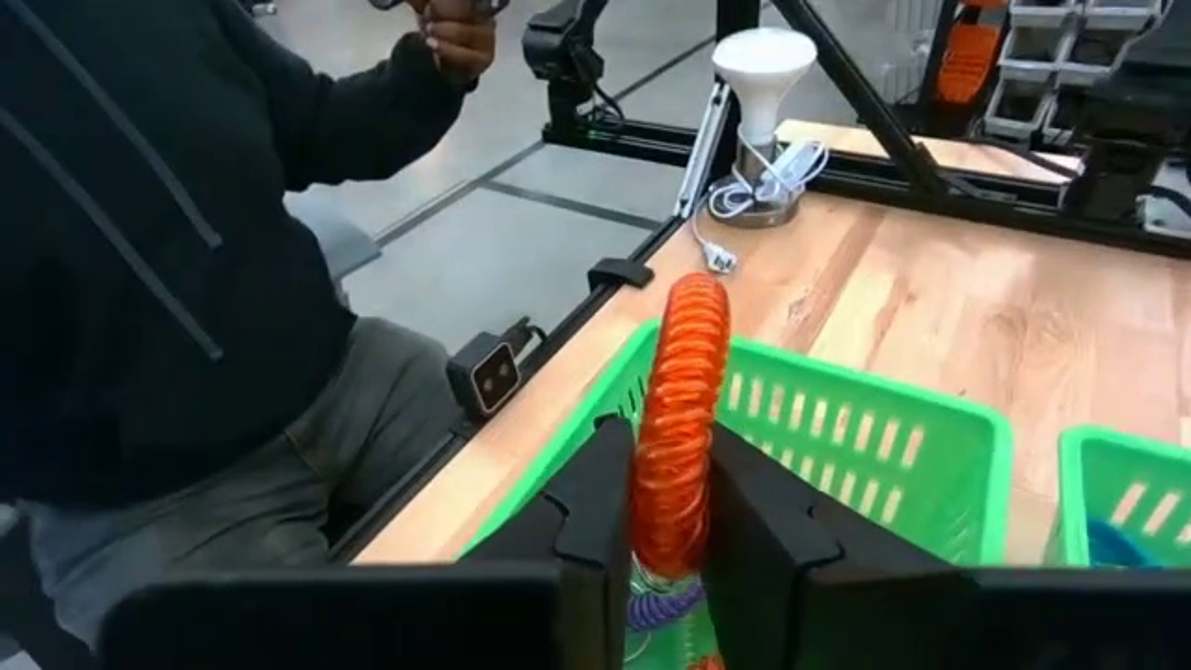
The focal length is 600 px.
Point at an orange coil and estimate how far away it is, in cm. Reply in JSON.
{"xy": [672, 462], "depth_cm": 8.4}
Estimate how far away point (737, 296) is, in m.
0.543
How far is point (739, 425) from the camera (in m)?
0.210
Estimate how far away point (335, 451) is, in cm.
67.4
